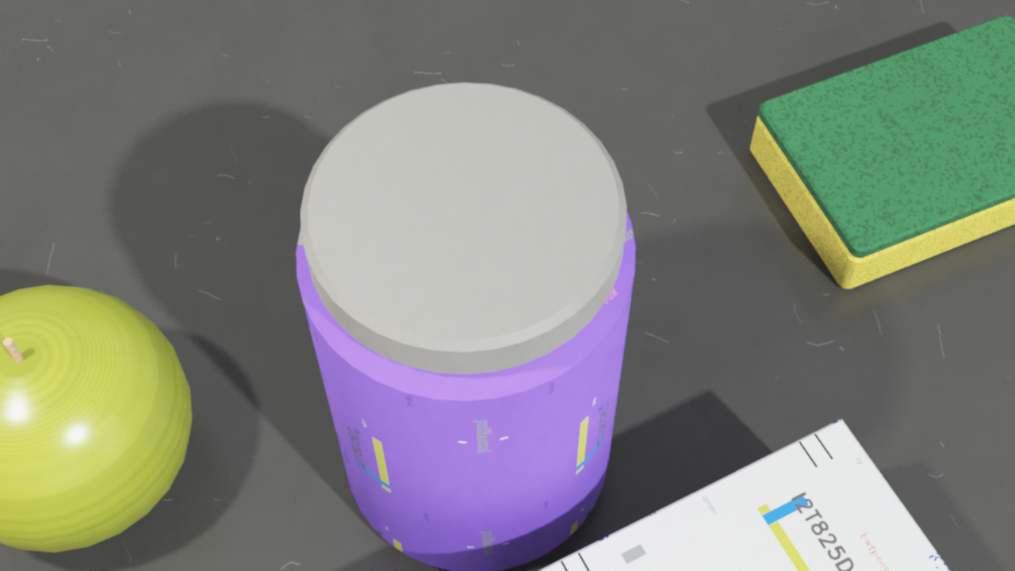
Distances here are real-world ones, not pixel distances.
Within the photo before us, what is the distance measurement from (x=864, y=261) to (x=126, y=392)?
248mm

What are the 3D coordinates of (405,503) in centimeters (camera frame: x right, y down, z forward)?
(-2.9, 6.3, 39.7)

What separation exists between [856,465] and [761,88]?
7.53 inches

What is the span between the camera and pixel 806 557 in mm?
386

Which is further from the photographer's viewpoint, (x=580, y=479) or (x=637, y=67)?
(x=637, y=67)

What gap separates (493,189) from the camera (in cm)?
33.9

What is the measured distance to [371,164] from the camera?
34.3cm

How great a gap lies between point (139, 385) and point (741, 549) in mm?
179

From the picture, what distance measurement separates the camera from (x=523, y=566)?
0.440 m

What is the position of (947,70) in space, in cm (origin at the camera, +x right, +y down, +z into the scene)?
(16.2, -7.9, 51.0)

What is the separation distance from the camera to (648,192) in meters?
0.515

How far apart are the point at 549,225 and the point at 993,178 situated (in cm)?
22.2

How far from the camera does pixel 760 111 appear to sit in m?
0.503

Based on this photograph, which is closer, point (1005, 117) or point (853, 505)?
point (853, 505)

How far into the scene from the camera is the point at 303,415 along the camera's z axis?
1.535 feet

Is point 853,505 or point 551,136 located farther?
point 853,505

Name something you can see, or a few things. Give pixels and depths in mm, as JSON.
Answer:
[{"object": "sponge", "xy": [898, 152], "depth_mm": 491}]

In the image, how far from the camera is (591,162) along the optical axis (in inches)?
13.49
